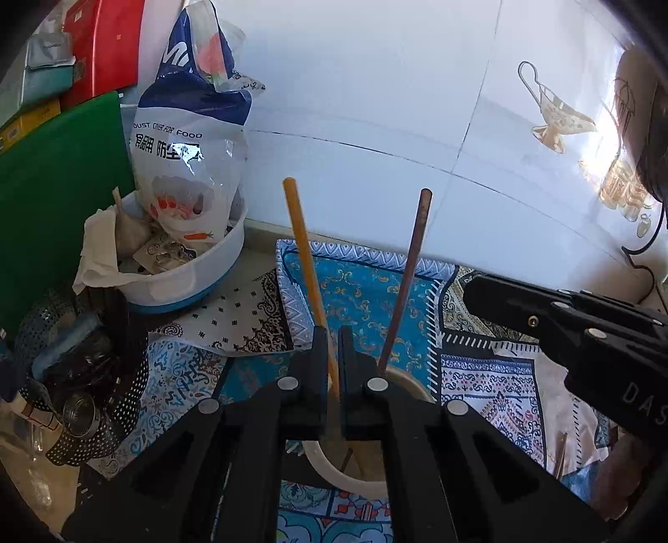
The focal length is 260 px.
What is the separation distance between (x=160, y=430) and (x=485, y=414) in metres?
0.346

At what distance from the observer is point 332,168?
0.271 meters

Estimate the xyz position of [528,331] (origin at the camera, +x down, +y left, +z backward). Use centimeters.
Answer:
(2.4, -7.6, -7.7)

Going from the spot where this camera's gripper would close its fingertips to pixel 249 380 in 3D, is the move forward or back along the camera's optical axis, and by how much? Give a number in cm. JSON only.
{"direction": "forward", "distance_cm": 9.9}

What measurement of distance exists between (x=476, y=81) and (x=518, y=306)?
22.2 cm

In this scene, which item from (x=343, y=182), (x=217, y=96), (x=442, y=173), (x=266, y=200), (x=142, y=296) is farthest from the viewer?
(x=266, y=200)

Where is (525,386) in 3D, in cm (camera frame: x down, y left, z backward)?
(16.0, -26.0, -25.2)

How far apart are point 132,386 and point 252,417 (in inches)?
7.65

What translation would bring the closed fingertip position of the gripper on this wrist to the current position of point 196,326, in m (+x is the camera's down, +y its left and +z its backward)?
(0.021, 0.136, -0.093)

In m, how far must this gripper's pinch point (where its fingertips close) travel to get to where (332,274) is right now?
0.217

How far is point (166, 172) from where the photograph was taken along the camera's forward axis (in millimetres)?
171

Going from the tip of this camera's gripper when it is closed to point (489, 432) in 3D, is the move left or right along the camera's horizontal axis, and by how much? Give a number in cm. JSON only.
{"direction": "right", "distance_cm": 4.3}

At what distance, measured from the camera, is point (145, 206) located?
22.2cm

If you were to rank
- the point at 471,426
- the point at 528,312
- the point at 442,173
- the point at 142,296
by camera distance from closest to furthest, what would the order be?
the point at 471,426
the point at 528,312
the point at 142,296
the point at 442,173

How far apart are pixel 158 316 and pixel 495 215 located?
0.386 m

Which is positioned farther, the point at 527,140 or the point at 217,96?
the point at 527,140

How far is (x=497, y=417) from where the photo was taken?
0.221 metres

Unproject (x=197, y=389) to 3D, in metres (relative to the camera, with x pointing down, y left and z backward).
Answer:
(0.120, 0.137, -0.209)

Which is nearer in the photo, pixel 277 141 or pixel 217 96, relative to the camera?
pixel 217 96

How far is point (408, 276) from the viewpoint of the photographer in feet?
0.505

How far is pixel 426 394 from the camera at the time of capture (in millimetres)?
158

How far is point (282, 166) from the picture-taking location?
10.95 inches

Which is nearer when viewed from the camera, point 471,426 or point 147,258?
point 471,426

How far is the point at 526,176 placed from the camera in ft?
0.711

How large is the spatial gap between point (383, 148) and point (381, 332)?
206mm

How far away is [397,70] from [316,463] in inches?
12.35

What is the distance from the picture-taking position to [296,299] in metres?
0.271
